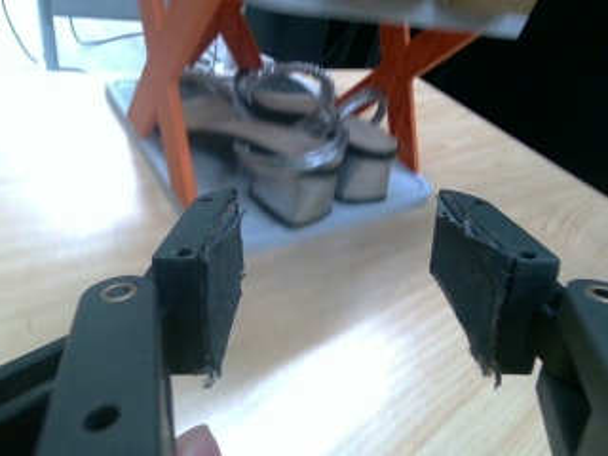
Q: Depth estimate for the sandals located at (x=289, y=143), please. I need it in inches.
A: About 11.3in.
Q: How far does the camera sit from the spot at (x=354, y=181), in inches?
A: About 13.1in.
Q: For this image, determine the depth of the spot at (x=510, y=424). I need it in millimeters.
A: About 237mm.
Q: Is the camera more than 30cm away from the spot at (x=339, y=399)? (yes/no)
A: No.
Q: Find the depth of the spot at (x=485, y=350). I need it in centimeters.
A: About 8.4cm.
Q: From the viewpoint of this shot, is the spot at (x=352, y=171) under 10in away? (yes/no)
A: No.
